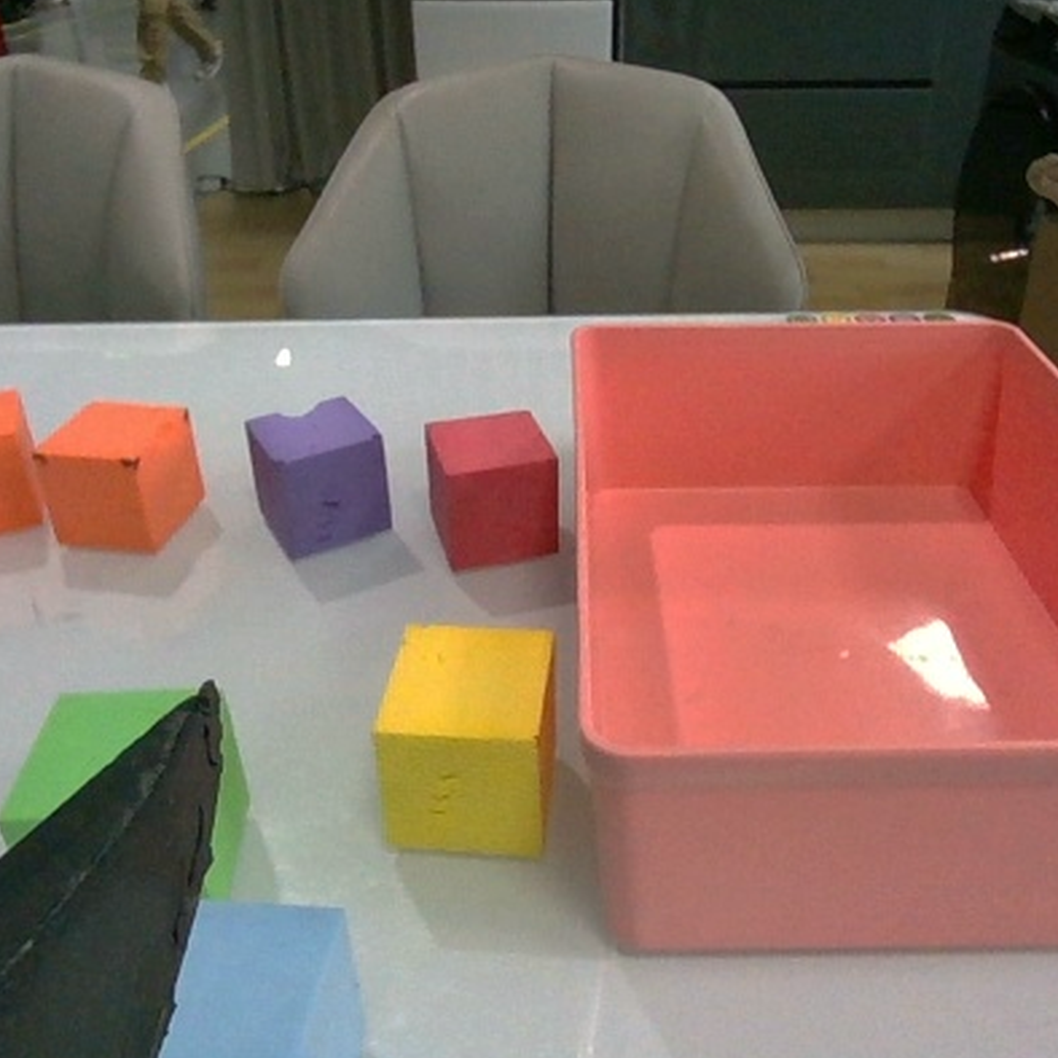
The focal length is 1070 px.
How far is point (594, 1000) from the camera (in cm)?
35.9
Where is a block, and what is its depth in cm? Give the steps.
Pixel: (468, 699)
Edges: (460, 851), (468, 628)
Size in pixels = √((468 − 460)² + (851 − 628)²) = 223 px
Actual size ≈ 8.4 cm
Depth = focal length × actual size / size in pixels = 1070 × 8.4 / 223 = 40.3 cm
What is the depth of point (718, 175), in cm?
99.3
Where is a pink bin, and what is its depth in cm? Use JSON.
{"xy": [882, 565], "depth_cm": 56.5}
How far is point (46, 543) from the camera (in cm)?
60.3
